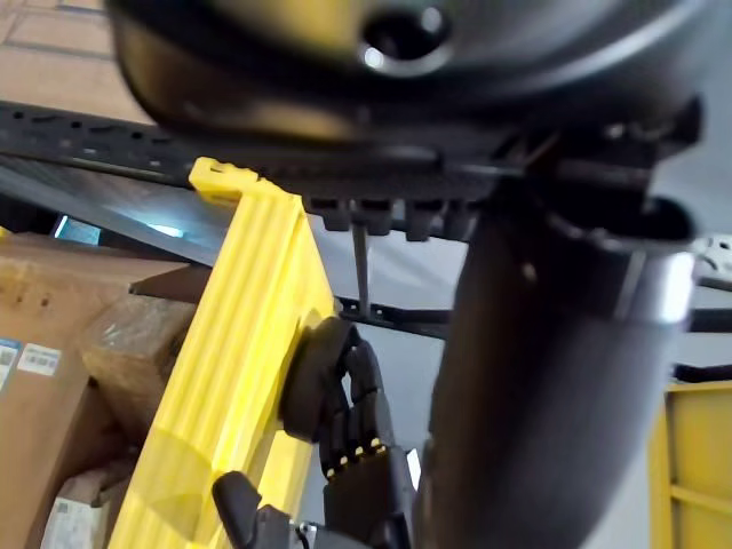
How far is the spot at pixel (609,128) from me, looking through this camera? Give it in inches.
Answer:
1.8 in
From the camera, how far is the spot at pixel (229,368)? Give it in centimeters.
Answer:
23.4 cm
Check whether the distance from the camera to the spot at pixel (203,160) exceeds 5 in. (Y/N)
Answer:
Y
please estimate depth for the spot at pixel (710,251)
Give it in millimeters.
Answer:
358 mm
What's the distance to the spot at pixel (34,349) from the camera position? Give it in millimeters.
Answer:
399 mm
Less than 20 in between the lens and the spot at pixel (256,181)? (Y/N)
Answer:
Y
